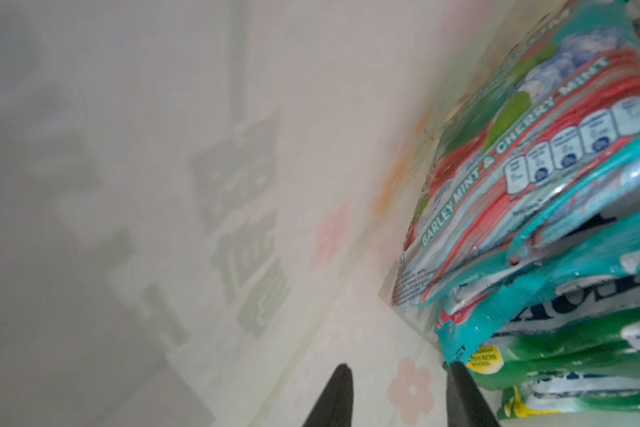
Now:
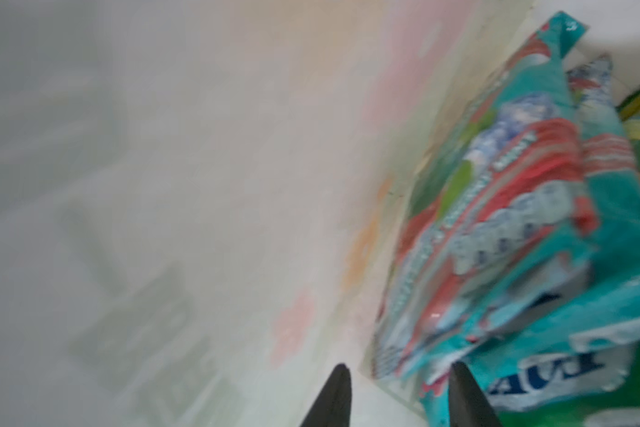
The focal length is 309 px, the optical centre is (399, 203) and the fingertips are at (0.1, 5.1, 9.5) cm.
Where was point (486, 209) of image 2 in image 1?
[550, 130]
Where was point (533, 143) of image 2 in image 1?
[605, 68]
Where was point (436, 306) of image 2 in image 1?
[479, 227]
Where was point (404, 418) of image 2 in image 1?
[418, 344]
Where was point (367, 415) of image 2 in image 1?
[384, 335]
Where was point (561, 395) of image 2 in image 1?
[592, 314]
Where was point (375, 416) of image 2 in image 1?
[391, 337]
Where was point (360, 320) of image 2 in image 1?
[382, 250]
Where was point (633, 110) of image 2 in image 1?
out of view
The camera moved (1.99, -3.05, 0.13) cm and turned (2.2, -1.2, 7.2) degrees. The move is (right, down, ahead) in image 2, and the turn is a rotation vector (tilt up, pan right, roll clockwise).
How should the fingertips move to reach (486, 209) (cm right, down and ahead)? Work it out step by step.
Match in image 1: (550, 130)
Lens distortion: small
Corrected for the turn = (550, 130) rotated by (-2.2, 1.2, -7.2) degrees = (547, 123)
Shift in y = 123 - 209 = -86 px
Pixels from centre = 123 - 203 = -80 px
Depth = (focal length · move down - pixels from centre · move ahead) / shift = (309 · (-3.05) - (-80) · 0.13) / (-86) = (-942.45 - (-10.4)) / (-86) = -932.05 / (-86) = 10.8 cm
Right of the camera = (x - centre x) · depth / focal length = (486 - 399) · 10.8 / 309 = 3.0 cm
Down from the camera = (y - centre y) · depth / focal length = (209 - 203) · 10.8 / 309 = 0.2 cm
From the fingertips = (right, down, depth) - fingertips = (3.0, 0.2, 10.8) - (0.1, 5.1, 9.5) = (2.9, -4.9, 1.3) cm
Is that point where the fingertips would close? no
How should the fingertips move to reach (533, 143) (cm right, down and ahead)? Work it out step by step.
Match in image 1: (605, 68)
Lens distortion: small
Corrected for the turn = (605, 68) rotated by (-2.2, 1.2, -7.2) degrees = (593, 55)
Shift in y = 55 - 143 = -88 px
Pixels from centre = 55 - 203 = -148 px
Depth = (focal length · move down - pixels from centre · move ahead) / shift = (309 · (-3.05) - (-148) · 0.13) / (-88) = (-942.45 - (-19.24)) / (-88) = -923.21 / (-88) = 10.5 cm
Right of the camera = (x - centre x) · depth / focal length = (533 - 399) · 10.5 / 309 = 4.6 cm
Down from the camera = (y - centre y) · depth / focal length = (143 - 203) · 10.5 / 309 = -2.0 cm
From the fingertips = (right, down, depth) - fingertips = (4.6, -2.0, 10.5) - (0.1, 5.1, 9.5) = (4.5, -7.1, 1.0) cm
Is that point where the fingertips would close? no
